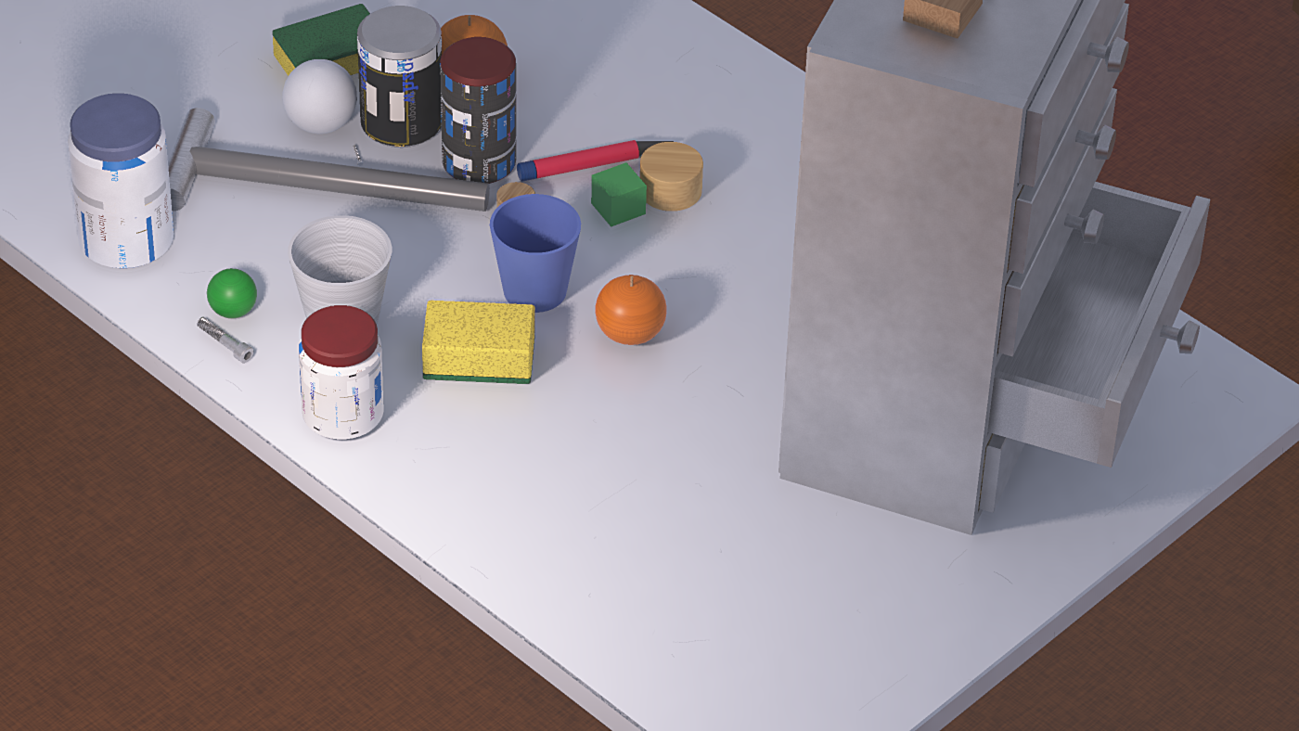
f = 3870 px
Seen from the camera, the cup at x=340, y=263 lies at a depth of 10.9ft.
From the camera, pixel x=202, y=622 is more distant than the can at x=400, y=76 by 2.0ft.
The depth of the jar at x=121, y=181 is 10.7ft.
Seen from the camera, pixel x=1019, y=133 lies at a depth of 9.3ft.
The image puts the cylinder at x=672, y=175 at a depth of 11.2ft.
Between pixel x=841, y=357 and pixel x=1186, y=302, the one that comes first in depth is pixel x=841, y=357.
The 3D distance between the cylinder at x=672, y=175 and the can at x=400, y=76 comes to 0.8ft.
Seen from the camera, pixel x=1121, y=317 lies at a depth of 10.4ft.
